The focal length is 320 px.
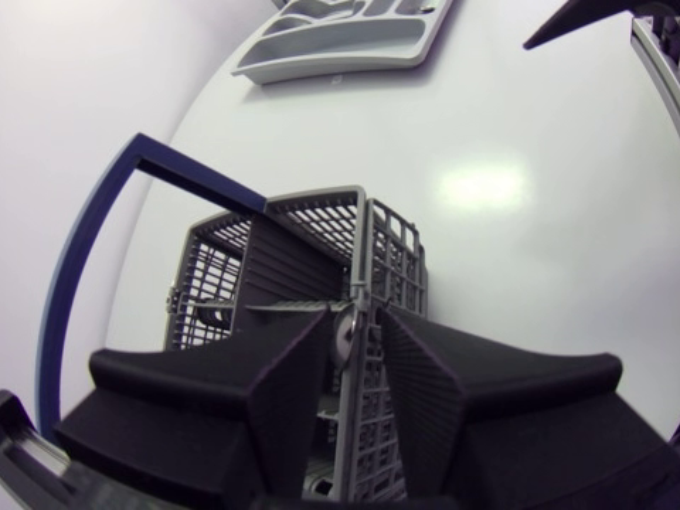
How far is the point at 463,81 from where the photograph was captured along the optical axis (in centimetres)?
28.5

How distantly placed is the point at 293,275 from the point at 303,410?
5.56 inches

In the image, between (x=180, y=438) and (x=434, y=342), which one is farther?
(x=434, y=342)

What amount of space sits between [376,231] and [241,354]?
11.5 centimetres

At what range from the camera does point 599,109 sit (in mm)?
197

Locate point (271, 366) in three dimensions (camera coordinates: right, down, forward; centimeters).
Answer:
(-1.2, 1.9, 5.2)

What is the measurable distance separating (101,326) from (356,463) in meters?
0.672

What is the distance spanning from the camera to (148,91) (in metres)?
0.605

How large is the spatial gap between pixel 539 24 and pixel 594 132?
18.1 centimetres

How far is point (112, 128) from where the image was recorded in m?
0.544

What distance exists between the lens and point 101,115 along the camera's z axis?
51.4 centimetres

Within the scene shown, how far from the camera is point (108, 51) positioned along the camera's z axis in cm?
48.6

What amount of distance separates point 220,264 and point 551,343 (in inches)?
9.95

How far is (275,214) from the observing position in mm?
191

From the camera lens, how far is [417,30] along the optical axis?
0.325 meters

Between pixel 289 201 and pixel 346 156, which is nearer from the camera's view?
pixel 289 201

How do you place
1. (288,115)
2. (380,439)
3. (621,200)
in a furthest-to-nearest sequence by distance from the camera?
(288,115), (621,200), (380,439)

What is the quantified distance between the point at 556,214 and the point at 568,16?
0.161 meters

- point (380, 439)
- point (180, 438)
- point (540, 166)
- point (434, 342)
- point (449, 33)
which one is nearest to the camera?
point (180, 438)

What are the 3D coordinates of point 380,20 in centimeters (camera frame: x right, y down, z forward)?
(5.0, -30.6, 33.7)

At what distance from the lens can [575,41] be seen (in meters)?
0.223

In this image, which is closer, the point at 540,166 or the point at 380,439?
the point at 380,439

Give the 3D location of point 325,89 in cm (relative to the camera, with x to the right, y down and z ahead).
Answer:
(-2.2, -22.6, 40.0)
